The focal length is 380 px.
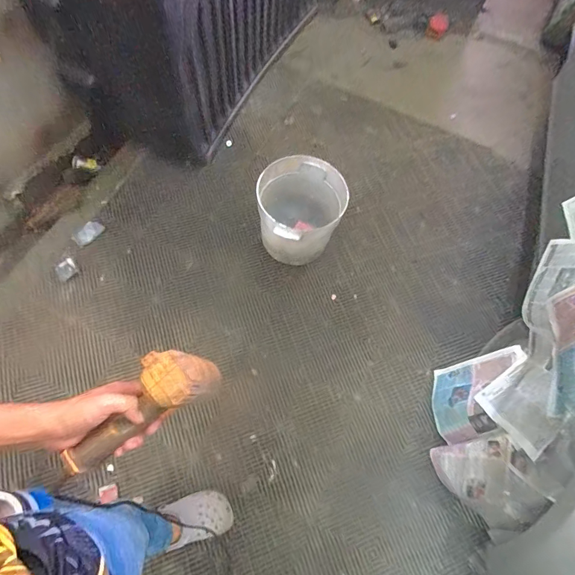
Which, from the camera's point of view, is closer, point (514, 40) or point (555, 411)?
point (555, 411)

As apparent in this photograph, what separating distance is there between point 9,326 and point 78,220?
0.46 metres

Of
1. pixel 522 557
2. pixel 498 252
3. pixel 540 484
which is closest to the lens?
pixel 540 484

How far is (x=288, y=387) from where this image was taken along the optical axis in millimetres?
1313

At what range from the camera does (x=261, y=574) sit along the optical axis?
106.9 centimetres

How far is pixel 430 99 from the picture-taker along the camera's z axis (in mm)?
1836

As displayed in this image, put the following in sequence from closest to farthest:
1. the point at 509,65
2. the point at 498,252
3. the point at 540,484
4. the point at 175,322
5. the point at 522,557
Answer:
the point at 540,484, the point at 522,557, the point at 175,322, the point at 498,252, the point at 509,65

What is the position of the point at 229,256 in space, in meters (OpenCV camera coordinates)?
(-0.231, -0.123, 1.495)

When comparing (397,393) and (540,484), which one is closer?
(540,484)

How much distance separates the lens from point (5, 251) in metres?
1.55

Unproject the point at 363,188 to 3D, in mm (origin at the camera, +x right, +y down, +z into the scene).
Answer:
(324, -422, 1611)

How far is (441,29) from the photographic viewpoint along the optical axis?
200.1 cm

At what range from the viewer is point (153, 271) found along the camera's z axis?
1.44m

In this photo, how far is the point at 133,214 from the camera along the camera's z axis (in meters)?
1.50

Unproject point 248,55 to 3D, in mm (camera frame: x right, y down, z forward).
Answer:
(-151, -900, 1460)

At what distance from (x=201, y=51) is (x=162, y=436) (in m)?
1.29

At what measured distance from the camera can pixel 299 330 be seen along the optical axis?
1.40 m

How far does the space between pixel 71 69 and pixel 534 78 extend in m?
1.97

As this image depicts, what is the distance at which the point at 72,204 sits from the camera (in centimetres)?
152.1

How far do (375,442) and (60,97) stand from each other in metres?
1.65

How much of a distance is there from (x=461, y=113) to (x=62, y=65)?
5.487 ft

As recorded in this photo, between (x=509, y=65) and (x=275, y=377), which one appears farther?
(x=509, y=65)

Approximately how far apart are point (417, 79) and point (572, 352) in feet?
5.20
